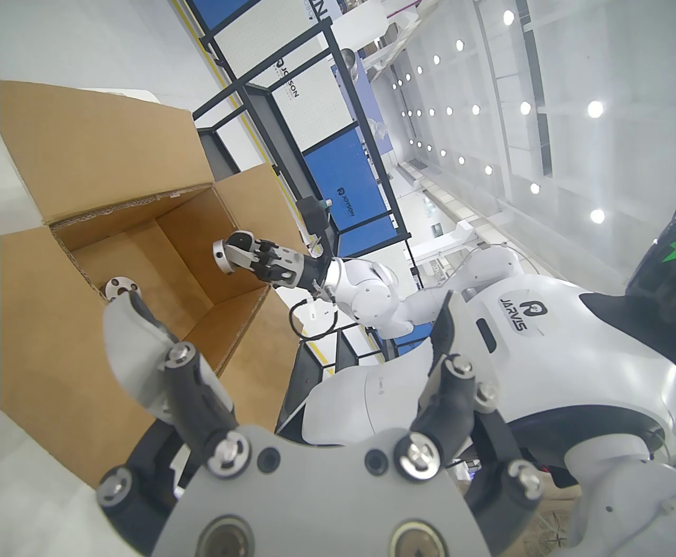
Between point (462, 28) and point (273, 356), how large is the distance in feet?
21.008

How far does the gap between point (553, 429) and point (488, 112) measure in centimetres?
612.3

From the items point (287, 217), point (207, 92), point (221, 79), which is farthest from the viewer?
point (221, 79)

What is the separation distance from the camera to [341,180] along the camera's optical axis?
298.6 centimetres

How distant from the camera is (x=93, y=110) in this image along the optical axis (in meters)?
0.241

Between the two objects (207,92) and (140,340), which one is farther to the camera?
(207,92)

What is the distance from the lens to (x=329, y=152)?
285.2cm

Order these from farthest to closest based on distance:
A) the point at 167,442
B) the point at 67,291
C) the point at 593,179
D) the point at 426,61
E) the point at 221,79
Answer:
the point at 426,61 > the point at 593,179 > the point at 221,79 > the point at 67,291 > the point at 167,442

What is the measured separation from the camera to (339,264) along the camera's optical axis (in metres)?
0.422

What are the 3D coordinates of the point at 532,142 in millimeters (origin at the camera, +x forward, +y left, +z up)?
(4112, -3607, 2424)

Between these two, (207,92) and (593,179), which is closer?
(207,92)

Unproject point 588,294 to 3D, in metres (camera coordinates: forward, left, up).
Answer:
(0.364, -0.410, -0.018)

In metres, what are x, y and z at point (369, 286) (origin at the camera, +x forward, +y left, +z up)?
(0.426, -0.079, -0.006)

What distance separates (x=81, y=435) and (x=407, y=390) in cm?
46.8

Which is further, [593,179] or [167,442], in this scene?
[593,179]

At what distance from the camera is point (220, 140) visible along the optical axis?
1.249m

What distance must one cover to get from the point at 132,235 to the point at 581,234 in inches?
235.59

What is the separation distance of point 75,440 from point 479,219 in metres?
6.835

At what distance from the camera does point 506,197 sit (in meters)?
5.183

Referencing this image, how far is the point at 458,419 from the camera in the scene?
67 millimetres

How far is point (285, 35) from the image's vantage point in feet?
7.603

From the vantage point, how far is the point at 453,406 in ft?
0.226

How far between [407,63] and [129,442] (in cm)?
774.3
